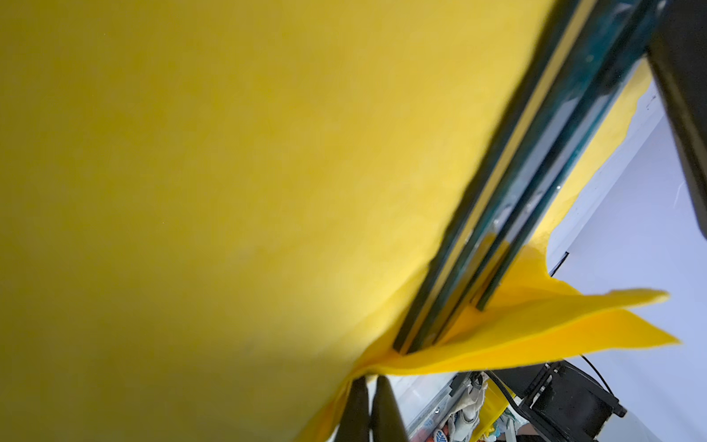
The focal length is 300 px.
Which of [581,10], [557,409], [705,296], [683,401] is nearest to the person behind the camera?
[581,10]

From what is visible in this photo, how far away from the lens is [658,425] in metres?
0.526

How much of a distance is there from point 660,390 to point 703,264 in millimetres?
240

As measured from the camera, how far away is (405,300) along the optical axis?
82 millimetres

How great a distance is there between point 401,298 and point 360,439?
32 mm

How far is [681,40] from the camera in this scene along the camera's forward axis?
71 millimetres

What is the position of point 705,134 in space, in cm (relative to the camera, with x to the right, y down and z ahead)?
(9.1, -2.1, 7.1)

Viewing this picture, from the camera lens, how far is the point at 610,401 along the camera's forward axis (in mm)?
316

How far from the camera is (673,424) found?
509 mm

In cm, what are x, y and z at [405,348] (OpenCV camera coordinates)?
(1.7, 3.8, 9.5)

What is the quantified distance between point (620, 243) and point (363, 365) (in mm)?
659

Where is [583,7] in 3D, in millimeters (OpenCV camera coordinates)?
(37, -32, 45)

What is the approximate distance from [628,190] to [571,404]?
1.228ft

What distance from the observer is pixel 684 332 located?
47.3cm

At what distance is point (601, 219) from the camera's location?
1.763ft

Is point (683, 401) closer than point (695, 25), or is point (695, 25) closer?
point (695, 25)

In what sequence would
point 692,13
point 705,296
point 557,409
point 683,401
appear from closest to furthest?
point 692,13, point 557,409, point 705,296, point 683,401

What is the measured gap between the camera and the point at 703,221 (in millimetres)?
84

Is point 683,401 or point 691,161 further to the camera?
point 683,401

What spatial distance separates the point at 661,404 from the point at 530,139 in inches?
30.71

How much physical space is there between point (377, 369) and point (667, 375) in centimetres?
73.3

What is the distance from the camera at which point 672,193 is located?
1.477 feet

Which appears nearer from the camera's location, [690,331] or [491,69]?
[491,69]
